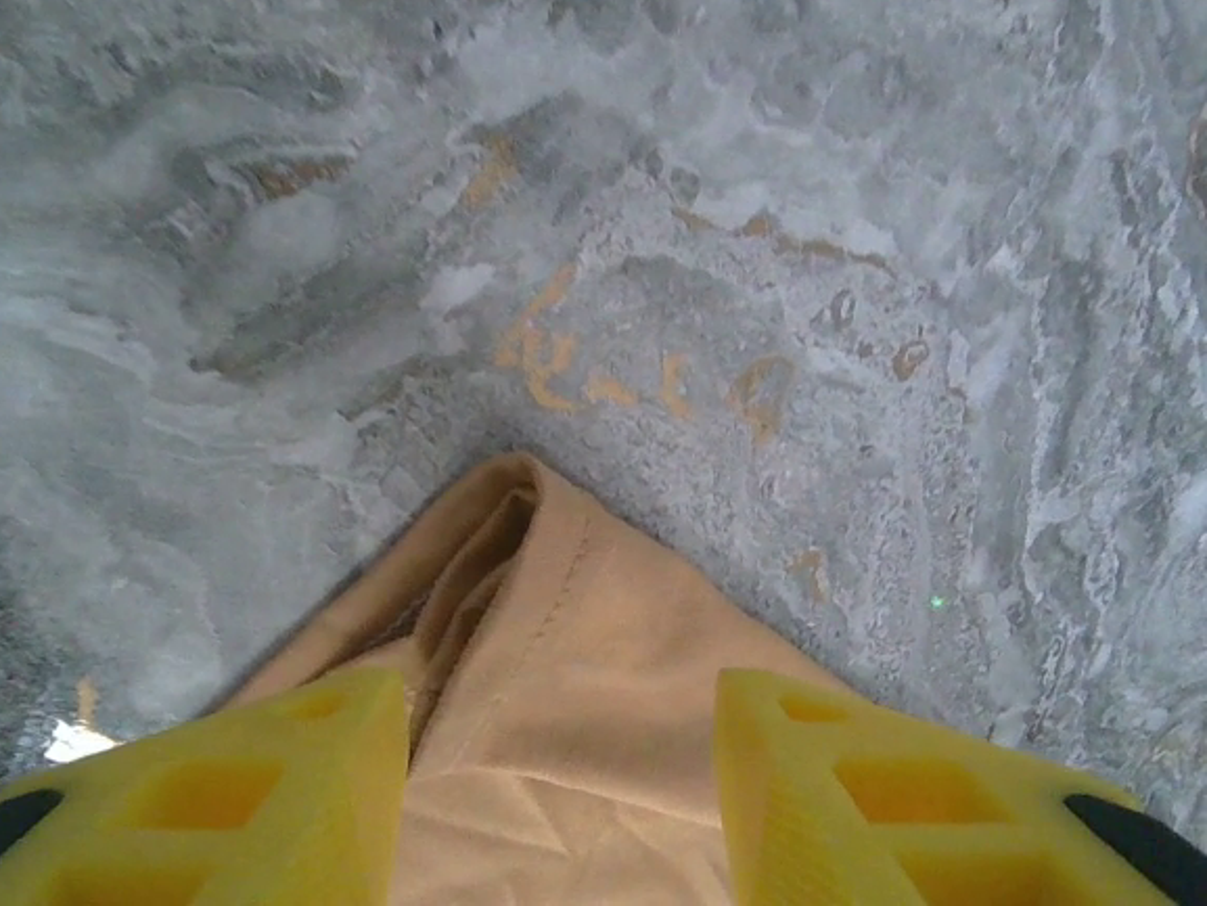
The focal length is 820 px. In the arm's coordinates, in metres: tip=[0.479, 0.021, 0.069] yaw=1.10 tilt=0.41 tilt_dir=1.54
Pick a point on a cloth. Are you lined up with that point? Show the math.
Cloth: at (559, 645)
Spot straight below the gripper: (458, 551)
Offset right in the picture ≈ 0.015 m
Offset up in the picture ≈ -0.018 m
Picture right, in the arm's axes = (cos(yaw), sin(yaw)) = (cos(1.10), sin(1.10)) = (0.454, 0.891)
Picture up, in the arm's axes = (-sin(yaw), cos(yaw)) = (-0.891, 0.454)
Move = offset right × picture right + offset up × picture up = 0.015 × (0.454, 0.891) + (-0.018) × (-0.891, 0.454) = (0.023, 0.005) m
Target = tip + move = (0.479, 0.021) + (0.023, 0.005) = (0.502, 0.026) m
Distance to move = √(0.023² + 0.005²) = 0.024 m
Lined up (within 0.02 m)? 0.024 ≥ 0.02, so no
